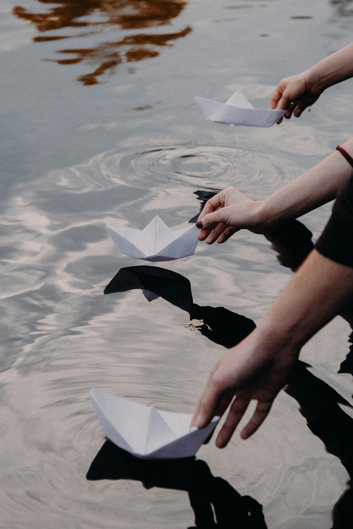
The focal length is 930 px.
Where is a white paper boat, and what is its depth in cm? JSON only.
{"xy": [148, 428], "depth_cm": 139.1}
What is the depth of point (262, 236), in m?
2.04
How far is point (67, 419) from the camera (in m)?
1.47
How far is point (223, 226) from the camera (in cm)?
196.1
